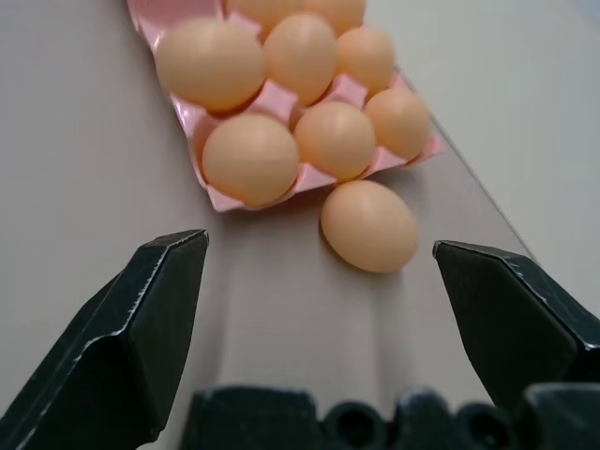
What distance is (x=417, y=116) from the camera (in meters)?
0.19

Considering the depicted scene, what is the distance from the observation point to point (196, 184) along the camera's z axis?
0.18 meters

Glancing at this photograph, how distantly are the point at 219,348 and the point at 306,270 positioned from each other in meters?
0.05

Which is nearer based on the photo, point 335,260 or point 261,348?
point 261,348

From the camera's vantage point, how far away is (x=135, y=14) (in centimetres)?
18.4

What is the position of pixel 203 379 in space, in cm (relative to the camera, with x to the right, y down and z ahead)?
(-3.4, 5.8, 13.8)

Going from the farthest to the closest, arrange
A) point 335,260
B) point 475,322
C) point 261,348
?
point 335,260, point 261,348, point 475,322

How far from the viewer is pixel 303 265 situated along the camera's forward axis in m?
0.18

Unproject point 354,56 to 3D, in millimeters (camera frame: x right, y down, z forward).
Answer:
(33, -92, 202)

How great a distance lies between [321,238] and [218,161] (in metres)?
0.07

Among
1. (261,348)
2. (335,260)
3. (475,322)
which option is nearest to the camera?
(475,322)

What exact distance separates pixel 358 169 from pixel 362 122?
0.02 m

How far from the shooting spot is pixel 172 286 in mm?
73

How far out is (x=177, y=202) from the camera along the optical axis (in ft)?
0.57

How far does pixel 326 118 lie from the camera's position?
0.17m

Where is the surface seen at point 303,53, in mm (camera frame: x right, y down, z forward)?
(4, -85, 184)

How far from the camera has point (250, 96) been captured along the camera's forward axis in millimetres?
173

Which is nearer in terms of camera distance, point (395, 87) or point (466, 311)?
point (466, 311)

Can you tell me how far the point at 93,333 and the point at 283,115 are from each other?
0.14m

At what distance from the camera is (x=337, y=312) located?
0.17 m

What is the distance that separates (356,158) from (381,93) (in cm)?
5.5

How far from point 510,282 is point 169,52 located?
15.9 cm

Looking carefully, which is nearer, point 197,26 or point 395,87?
point 197,26
